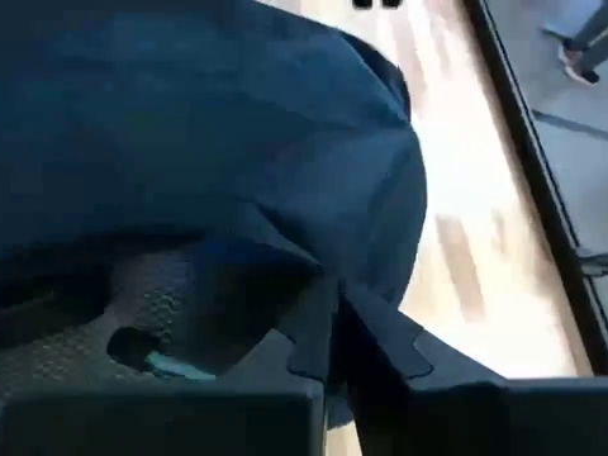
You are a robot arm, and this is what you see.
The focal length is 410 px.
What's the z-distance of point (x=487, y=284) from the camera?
approximately 35.0 cm
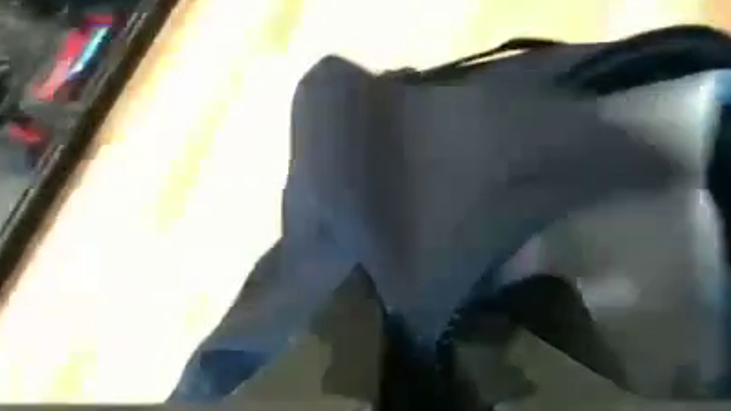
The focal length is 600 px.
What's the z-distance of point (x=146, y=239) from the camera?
approximately 43.6 cm
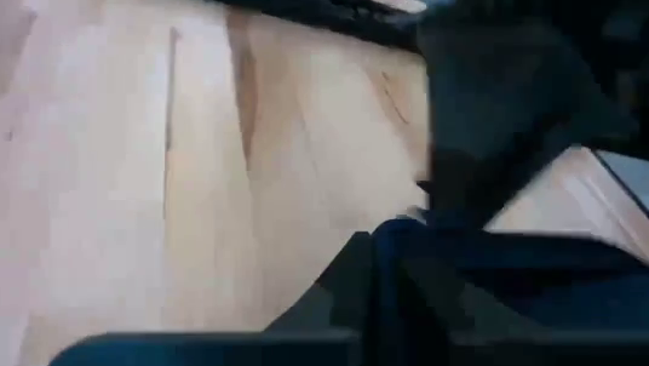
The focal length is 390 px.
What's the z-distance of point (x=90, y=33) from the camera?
approximately 28.8 cm
